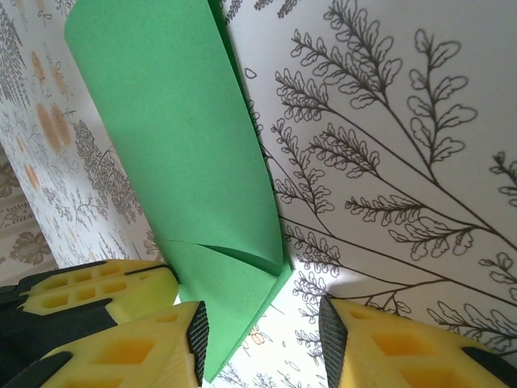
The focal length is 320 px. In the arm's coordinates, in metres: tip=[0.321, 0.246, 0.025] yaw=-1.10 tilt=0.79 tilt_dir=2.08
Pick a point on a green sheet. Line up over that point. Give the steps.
Green sheet: at (151, 58)
Spot straight below the gripper: (294, 290)
Error right in the picture ~ -0.060 m
Error up in the picture ~ 0.068 m
Picture right, in the arm's axes = (cos(yaw), sin(yaw)) = (cos(-1.10), sin(-1.10)) = (0.454, -0.891)
Picture up, in the arm's axes = (-sin(yaw), cos(yaw)) = (0.891, 0.454)
Move = error right * picture right + error up * picture up = -0.060 * (0.454, -0.891) + 0.068 * (0.891, 0.454) = (0.033, 0.084) m
Target = tip + move = (0.321, 0.246) + (0.033, 0.084) = (0.354, 0.330) m
Length of the move = sqrt(0.033**2 + 0.084**2) = 0.090 m
Lined up before the move (within 0.02 m)? 0.090 >= 0.02, so no
